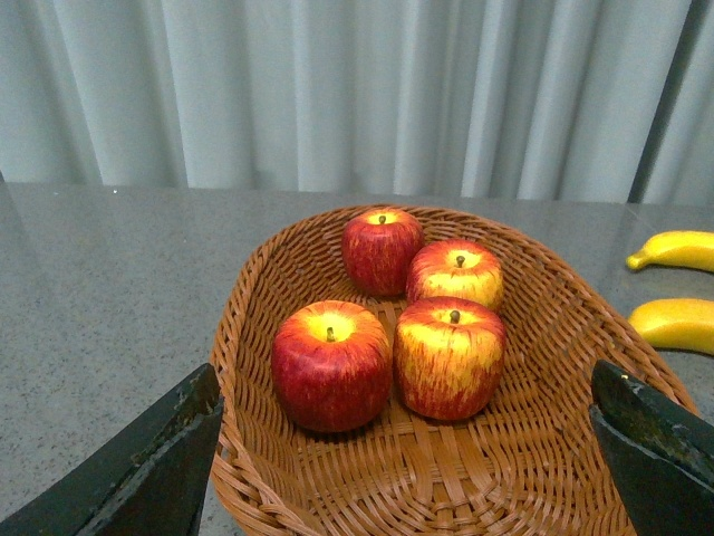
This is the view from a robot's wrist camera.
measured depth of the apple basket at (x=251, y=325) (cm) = 28.1
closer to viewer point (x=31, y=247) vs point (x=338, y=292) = point (x=338, y=292)
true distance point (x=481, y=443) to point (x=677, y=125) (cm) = 58.0
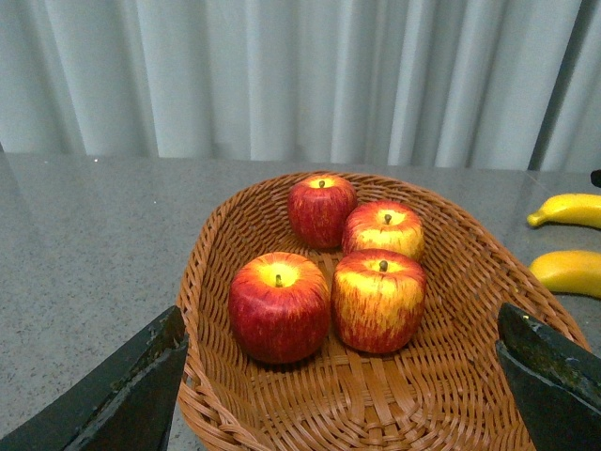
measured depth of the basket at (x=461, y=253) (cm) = 32.1
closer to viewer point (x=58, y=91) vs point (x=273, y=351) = point (x=273, y=351)
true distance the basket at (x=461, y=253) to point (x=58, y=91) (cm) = 71.9
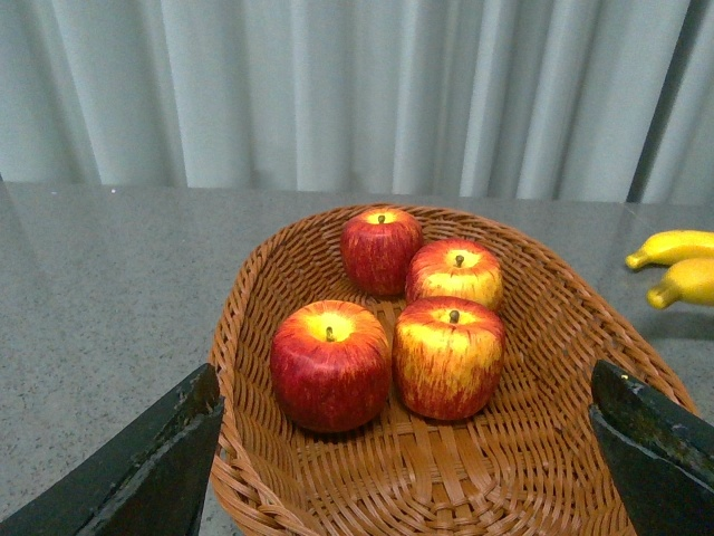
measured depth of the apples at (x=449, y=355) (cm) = 24.0
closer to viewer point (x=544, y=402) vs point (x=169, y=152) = point (x=544, y=402)
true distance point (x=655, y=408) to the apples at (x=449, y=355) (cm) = 16.2
